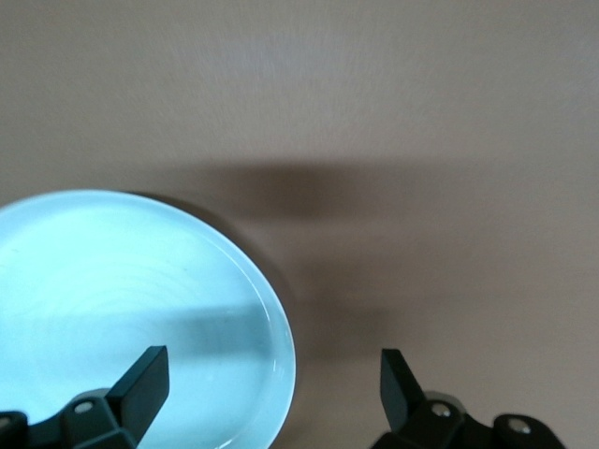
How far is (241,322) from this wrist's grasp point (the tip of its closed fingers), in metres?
0.039

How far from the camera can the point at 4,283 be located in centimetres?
18.4

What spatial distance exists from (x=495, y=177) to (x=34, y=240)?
0.771 ft

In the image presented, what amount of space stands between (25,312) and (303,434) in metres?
0.168

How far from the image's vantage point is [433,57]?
0.554 feet

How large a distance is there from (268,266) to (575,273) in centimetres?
16.9

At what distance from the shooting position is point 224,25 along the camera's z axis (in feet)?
0.532

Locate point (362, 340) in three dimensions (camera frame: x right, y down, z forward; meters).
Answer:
(0.034, 0.064, 0.202)

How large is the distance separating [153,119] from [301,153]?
0.072 m

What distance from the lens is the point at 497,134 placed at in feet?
0.585

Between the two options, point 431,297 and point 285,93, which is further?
point 431,297

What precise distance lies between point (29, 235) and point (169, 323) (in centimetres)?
8.2

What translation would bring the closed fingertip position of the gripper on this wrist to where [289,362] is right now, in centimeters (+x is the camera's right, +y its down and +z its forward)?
(0.4, 1.4, 3.2)

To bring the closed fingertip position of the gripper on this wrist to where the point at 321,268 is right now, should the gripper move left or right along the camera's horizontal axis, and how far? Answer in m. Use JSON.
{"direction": "right", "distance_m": 0.021}

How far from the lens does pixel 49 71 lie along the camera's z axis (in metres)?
0.163

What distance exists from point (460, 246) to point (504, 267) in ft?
0.095

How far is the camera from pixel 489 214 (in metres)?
0.188

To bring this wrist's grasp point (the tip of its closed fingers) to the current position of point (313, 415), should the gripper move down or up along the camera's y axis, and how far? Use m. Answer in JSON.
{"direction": "down", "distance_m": 0.052}

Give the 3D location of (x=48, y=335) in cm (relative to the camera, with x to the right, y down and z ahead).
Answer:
(-13.6, 5.9, 19.2)

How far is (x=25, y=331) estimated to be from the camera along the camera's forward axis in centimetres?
19.1

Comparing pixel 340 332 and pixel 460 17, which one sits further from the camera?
pixel 340 332

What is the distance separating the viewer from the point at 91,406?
0.349ft

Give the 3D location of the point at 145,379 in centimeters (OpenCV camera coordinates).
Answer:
(-5.6, 5.5, 12.8)

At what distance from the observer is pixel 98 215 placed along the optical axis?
17.8 cm

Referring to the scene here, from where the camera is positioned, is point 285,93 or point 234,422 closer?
point 285,93
